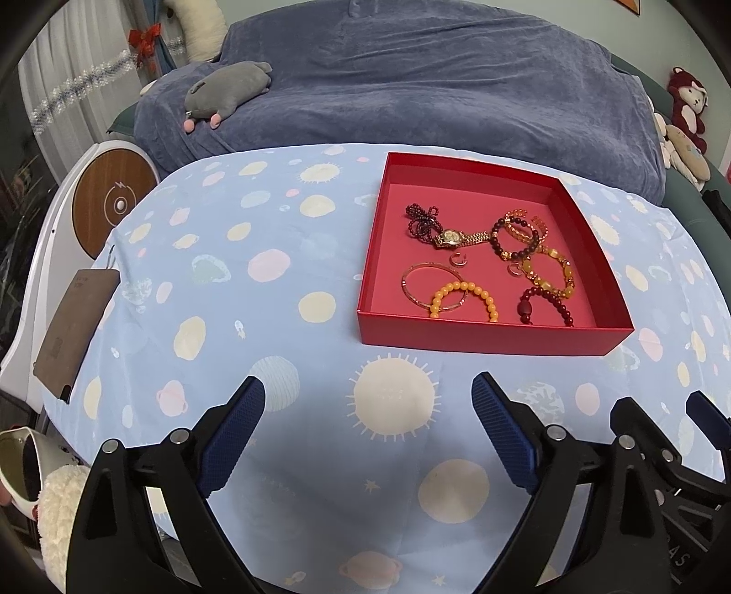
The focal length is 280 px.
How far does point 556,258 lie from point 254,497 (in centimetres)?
37.7

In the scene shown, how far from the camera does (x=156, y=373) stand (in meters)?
0.212

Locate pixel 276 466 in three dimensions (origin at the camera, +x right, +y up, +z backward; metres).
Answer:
(-0.065, -0.122, -0.170)

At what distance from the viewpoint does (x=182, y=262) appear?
30.0 cm

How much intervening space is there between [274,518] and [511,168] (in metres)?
0.442

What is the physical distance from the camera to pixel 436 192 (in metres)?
0.347

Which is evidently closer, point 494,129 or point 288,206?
point 288,206

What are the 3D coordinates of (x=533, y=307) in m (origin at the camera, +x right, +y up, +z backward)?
(0.161, -0.009, -0.237)

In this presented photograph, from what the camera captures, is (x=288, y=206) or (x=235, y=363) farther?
(x=288, y=206)

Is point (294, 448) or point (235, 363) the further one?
point (235, 363)

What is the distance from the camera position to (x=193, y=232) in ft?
1.100

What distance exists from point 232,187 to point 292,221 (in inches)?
6.71

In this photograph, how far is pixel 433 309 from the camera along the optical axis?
0.232 meters

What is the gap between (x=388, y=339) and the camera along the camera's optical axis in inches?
8.34

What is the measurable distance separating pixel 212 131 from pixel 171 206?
65.8 cm

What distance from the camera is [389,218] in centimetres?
31.5

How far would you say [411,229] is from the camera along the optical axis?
0.288 metres

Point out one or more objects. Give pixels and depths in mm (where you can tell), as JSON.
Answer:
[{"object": "dark bead strand", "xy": [421, 220]}, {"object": "grey plush", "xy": [229, 89], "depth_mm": 777}, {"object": "brown tag", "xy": [76, 329]}, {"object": "shallow red box", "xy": [496, 338], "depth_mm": 191}, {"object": "cloth-covered table", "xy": [229, 297], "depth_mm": 262}, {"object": "gold watch", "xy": [457, 238], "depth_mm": 279}]
